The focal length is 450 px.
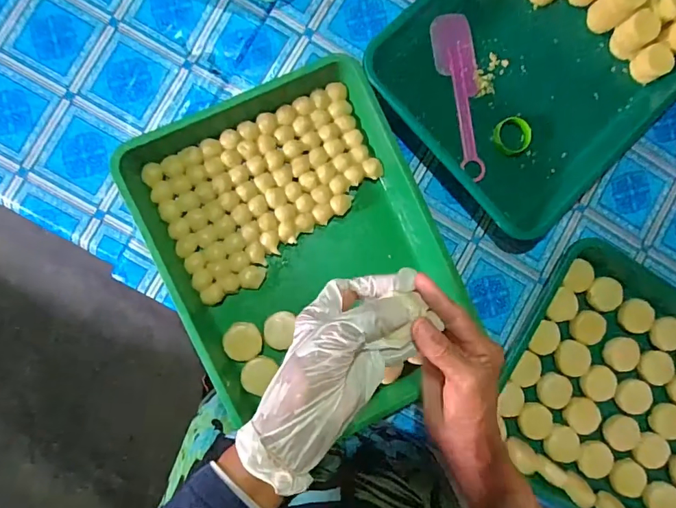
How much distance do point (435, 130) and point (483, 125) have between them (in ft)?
0.195

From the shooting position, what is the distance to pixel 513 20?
0.535 meters

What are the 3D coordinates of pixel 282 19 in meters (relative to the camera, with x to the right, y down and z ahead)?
(-0.062, -0.264, 0.508)

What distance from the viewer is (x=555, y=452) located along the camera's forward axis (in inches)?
20.02

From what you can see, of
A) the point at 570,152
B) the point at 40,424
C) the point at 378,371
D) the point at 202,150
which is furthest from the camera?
the point at 40,424

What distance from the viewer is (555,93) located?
21.09 inches

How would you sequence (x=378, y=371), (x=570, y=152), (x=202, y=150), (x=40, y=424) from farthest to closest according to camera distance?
(x=40, y=424) > (x=570, y=152) > (x=202, y=150) > (x=378, y=371)

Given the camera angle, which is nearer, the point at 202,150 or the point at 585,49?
the point at 202,150

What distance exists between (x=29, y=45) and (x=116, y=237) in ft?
0.776

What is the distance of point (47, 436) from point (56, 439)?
0.023m

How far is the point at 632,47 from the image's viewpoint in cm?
53.2

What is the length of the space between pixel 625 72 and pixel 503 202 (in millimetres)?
227

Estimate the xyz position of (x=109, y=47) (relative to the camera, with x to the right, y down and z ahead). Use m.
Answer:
(-0.265, -0.239, 0.522)

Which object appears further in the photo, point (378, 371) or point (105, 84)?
point (105, 84)

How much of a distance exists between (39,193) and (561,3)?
0.652 m

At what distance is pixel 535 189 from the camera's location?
0.526 metres

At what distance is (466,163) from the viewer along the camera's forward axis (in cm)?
51.9

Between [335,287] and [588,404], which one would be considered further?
[588,404]

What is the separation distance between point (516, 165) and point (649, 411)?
0.330 m

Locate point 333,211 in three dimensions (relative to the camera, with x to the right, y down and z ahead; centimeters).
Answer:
(-0.5, -4.7, 49.9)

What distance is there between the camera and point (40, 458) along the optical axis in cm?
117.3

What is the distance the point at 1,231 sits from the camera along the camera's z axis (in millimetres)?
1117

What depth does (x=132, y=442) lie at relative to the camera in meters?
1.250
